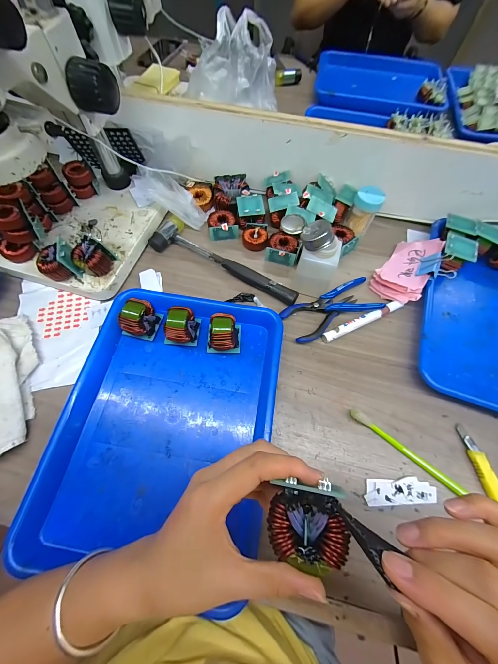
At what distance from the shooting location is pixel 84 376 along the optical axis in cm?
32.4

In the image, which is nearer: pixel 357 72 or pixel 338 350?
pixel 338 350

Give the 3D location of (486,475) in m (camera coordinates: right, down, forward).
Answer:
(0.281, 0.170, 0.299)

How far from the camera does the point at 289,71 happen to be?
68.7 centimetres

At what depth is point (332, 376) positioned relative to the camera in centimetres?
35.6

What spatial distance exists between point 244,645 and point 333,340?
35.2 cm

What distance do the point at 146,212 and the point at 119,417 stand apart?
0.342m

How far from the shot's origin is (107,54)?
42.1 centimetres

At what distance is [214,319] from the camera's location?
33.5 cm

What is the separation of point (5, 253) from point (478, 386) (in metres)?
0.704

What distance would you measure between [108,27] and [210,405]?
2.012 ft

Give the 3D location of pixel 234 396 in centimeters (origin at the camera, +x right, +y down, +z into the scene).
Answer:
(-2.0, 8.6, 33.9)

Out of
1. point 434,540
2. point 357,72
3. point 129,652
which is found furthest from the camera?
point 357,72

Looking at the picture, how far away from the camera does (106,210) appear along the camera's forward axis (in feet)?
1.462

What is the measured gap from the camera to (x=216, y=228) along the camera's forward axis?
0.433m

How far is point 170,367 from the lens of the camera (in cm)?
35.7

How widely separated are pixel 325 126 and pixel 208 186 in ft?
0.718

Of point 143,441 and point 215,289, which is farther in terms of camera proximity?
point 215,289

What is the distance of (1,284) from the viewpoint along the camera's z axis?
0.394 metres

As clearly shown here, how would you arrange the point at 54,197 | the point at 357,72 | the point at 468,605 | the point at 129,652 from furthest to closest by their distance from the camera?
the point at 357,72 > the point at 54,197 > the point at 129,652 > the point at 468,605

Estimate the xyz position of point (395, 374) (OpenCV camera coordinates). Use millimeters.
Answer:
(206, 60, 356)

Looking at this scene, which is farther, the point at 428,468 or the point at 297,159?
the point at 297,159

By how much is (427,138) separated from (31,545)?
2.381 feet
